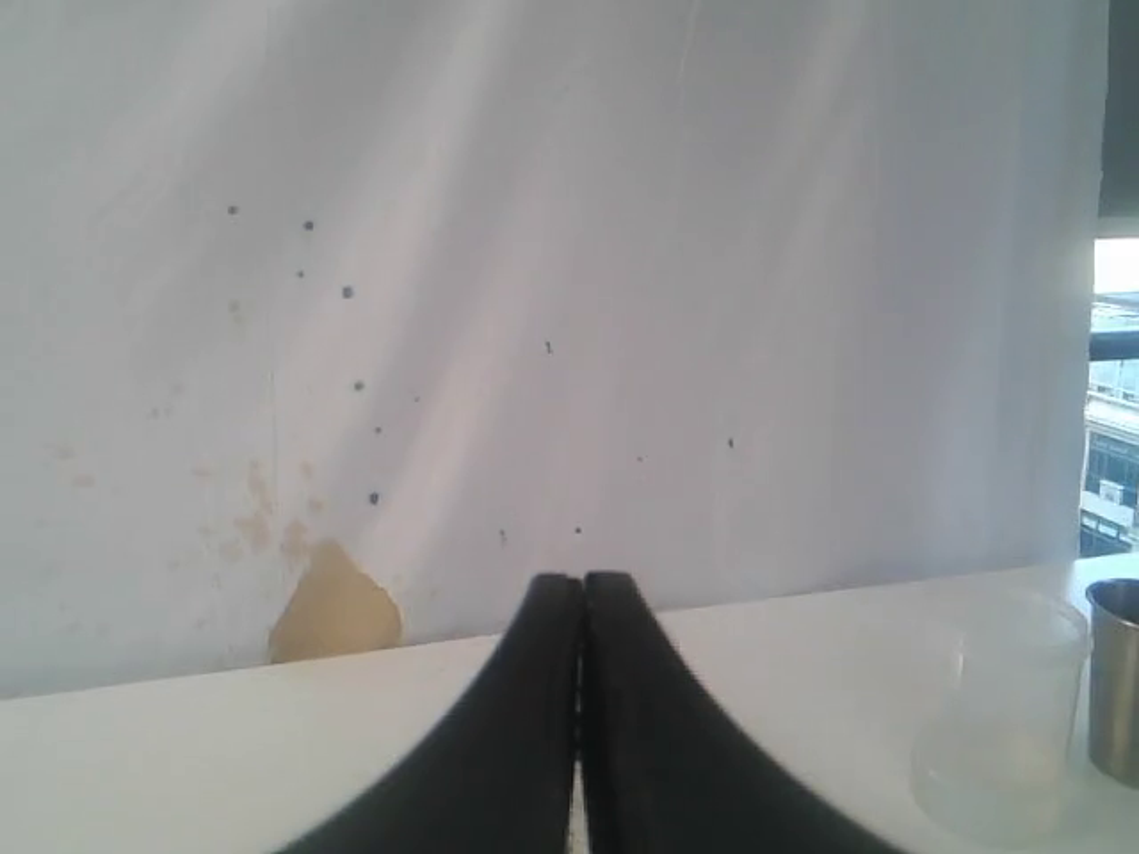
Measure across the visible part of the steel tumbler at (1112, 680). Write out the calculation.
Actual size ≈ 13.3 cm
Opposite edges: (1112, 579), (1112, 776)
Size in pixels = 776 - 579 = 197 px
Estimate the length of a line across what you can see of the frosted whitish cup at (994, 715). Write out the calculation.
Actual size ≈ 7.7 cm
Opposite edges: (944, 706), (1072, 731)
Size in pixels = √((1072 - 944)² + (731 - 706)²) = 130 px
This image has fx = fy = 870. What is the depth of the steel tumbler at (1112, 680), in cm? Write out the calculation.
Distance = focal length × actual size / size in pixels = 870 × 13.3 / 197 = 58.7 cm
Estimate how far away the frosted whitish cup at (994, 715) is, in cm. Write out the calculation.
Distance = focal length × actual size / size in pixels = 870 × 7.7 / 130 = 51.5 cm
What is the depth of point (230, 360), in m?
0.743
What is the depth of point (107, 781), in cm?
62.1
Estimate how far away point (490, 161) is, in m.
0.765
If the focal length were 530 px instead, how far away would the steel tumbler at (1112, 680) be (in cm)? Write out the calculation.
Distance = focal length × actual size / size in pixels = 530 × 13.3 / 197 = 35.8 cm
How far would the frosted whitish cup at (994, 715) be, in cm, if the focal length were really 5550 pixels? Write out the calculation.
Distance = focal length × actual size / size in pixels = 5550 × 7.7 / 130 = 328.7 cm
